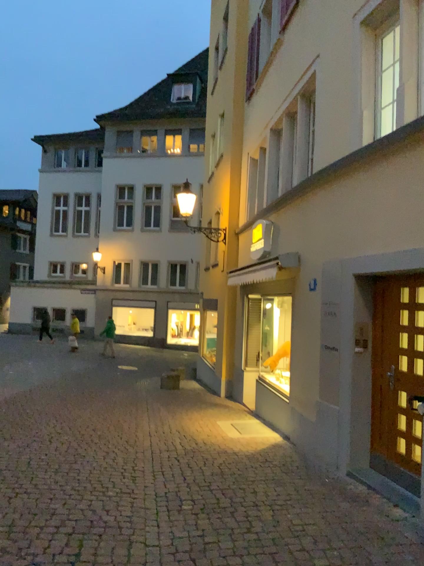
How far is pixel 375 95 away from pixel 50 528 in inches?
187

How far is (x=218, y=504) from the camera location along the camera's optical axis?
382 cm

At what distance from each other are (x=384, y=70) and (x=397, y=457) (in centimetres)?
377

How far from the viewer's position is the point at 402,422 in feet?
14.5

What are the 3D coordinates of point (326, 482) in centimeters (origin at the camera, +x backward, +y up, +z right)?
(-441, -193, 109)

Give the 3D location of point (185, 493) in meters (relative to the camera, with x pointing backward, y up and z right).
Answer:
(-4.04, -1.86, -0.22)

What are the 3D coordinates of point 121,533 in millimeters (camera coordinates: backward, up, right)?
(-3244, -1768, -620)

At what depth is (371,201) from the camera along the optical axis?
4.57m

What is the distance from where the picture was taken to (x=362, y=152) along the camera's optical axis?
468cm

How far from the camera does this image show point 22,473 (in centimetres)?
415

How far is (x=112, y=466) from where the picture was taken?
15.1 ft

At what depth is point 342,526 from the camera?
11.3ft

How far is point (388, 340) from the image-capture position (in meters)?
4.64

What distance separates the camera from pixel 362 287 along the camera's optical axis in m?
4.97
